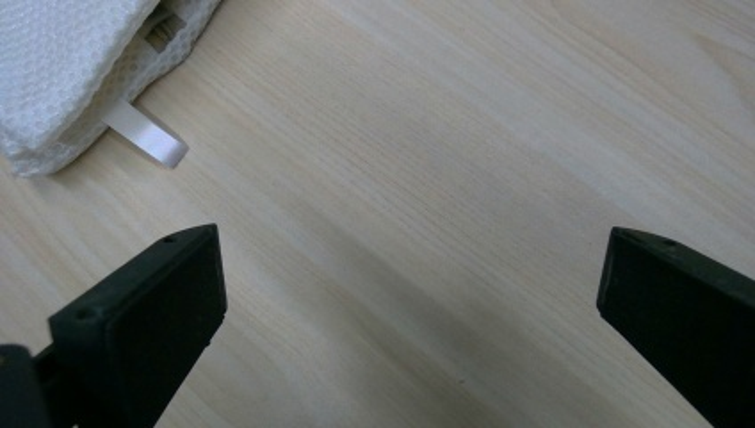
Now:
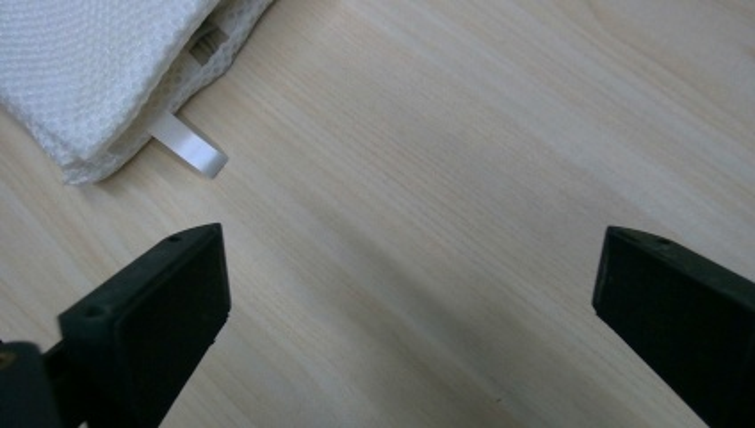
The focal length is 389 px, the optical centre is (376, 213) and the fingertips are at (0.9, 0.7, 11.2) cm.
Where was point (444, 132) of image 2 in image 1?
[406, 119]
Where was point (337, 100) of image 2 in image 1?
[299, 88]
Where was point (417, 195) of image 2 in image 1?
[379, 181]
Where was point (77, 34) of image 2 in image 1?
[22, 19]
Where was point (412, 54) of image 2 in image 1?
[373, 41]
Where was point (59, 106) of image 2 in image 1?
[3, 93]
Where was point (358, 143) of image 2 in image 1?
[321, 130]
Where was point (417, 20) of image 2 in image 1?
[378, 7]
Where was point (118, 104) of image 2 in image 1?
[67, 91]
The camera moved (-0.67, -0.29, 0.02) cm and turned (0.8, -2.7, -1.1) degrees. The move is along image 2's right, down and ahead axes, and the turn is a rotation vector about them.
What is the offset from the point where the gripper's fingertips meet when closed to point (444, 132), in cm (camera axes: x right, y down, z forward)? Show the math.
In image 1: (406, 119)
Lens distortion: small
With the camera's turn undone = (406, 119) rotated by (-0.8, 2.7, 1.1) degrees = (426, 125)
Disparity in x = 426 - 444 = -18 px
Pixels from centre = 426 - 376 = 50 px
Depth = (focal length * move right - pixels from centre * move ahead) / disparity = (389 * (-0.67) - 50 * 0.02) / (-18) = (-260.63 - 1) / (-18) = -261.63 / (-18) = 14.5 cm
Right of the camera = (x - centre x) * depth / focal length = (444 - 376) * 14.5 / 389 = 2.5 cm
Down from the camera = (y - centre y) * depth / focal length = (132 - 213) * 14.5 / 389 = -3.0 cm
Offset = (right, down, depth) - fingertips = (2.5, -3.0, 14.5) - (0.9, 0.7, 11.2) = (1.6, -3.7, 3.3) cm
If I closed now, would that point be between the fingertips? no
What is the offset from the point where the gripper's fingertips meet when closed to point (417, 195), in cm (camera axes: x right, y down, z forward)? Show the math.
In image 1: (379, 181)
Lens distortion: small
With the camera's turn undone = (379, 181) rotated by (-0.8, 2.7, 1.1) degrees = (398, 187)
Disparity in x = 398 - 417 = -19 px
Pixels from centre = 398 - 376 = 22 px
Depth = (focal length * move right - pixels from centre * move ahead) / disparity = (389 * (-0.67) - 22 * 0.02) / (-19) = (-260.63 - 0.44) / (-19) = -261.07 / (-19) = 13.7 cm
Right of the camera = (x - centre x) * depth / focal length = (417 - 376) * 13.7 / 389 = 1.4 cm
Down from the camera = (y - centre y) * depth / focal length = (195 - 213) * 13.7 / 389 = -0.6 cm
Offset = (right, down, depth) - fingertips = (1.4, -0.6, 13.7) - (0.9, 0.7, 11.2) = (0.5, -1.3, 2.5) cm
If I closed now, would that point be between the fingertips? no
